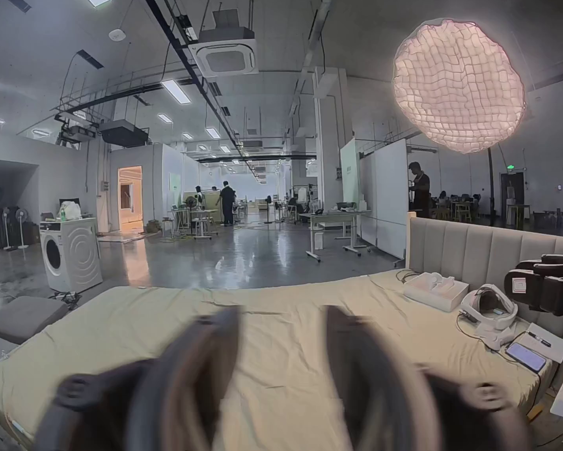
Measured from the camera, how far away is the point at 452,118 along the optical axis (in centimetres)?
98.1

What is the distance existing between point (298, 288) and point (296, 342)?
51.6 cm

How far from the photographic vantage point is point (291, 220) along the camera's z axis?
7563mm

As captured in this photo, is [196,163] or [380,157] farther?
[196,163]

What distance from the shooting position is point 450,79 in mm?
803

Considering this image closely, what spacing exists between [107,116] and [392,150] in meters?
8.165

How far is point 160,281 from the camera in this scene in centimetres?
267.1

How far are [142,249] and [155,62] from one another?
4.898 meters

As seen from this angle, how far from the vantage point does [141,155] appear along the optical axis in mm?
6419

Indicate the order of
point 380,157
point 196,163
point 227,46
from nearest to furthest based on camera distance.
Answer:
point 227,46
point 380,157
point 196,163

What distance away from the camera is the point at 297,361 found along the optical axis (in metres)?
0.620

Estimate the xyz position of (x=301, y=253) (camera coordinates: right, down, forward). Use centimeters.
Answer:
(36.7, 50.4, 404.8)

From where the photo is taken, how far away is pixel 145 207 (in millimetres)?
6608

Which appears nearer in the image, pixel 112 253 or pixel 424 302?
pixel 424 302

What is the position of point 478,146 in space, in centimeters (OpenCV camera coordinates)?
(120.4, -45.9, 95.8)

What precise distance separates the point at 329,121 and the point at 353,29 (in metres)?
2.799

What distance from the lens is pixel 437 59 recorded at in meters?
0.774

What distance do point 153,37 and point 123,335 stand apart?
19.959 feet

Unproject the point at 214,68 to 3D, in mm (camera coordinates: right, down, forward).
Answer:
(-1158, -2620, 3063)

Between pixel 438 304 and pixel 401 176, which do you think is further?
pixel 401 176

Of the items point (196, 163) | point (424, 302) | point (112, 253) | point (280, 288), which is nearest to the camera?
point (424, 302)

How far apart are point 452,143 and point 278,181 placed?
6.797m

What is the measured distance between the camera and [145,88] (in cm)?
387.7
